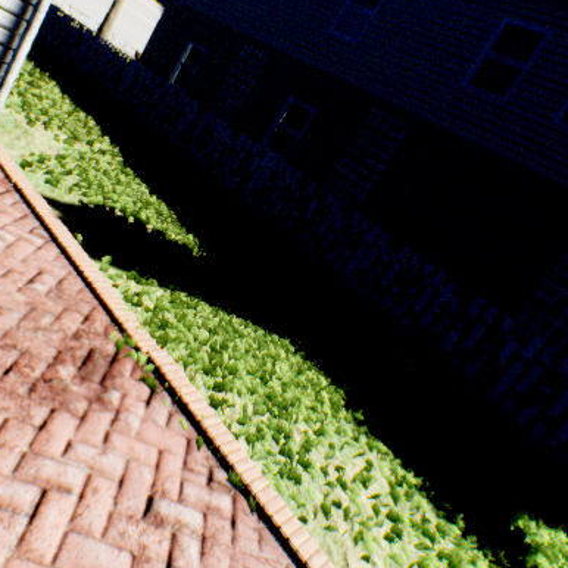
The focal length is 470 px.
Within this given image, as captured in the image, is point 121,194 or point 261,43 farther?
point 261,43

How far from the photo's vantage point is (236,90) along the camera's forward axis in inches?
524

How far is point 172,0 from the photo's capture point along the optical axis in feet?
49.7

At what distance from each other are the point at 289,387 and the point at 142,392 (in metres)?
1.41

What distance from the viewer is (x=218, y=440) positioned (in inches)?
125

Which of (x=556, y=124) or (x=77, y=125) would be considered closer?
(x=77, y=125)

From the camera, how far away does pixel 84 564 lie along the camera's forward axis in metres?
2.15

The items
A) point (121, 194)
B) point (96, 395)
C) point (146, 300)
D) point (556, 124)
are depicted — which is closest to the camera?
point (96, 395)

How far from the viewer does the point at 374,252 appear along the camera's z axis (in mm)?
7534

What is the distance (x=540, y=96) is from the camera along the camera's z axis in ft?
29.6

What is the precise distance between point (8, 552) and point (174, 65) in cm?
1561

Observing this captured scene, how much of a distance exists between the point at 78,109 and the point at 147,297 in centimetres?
527

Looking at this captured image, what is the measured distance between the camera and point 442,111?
32.9ft

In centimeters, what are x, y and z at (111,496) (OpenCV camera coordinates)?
(-87, 104, 248)

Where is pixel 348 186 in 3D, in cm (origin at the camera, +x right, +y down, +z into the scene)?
(152, -239, 1120)

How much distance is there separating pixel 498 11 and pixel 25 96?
9.42m

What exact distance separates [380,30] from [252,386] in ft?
33.6

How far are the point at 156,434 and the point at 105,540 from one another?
76 cm

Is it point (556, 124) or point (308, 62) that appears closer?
point (556, 124)

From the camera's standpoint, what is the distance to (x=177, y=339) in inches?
152

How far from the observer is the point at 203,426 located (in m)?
3.21

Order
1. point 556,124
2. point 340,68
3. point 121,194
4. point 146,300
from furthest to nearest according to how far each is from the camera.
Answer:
point 340,68 > point 556,124 > point 121,194 > point 146,300

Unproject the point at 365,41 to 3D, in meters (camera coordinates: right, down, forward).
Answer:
(2.03, -6.04, 11.10)
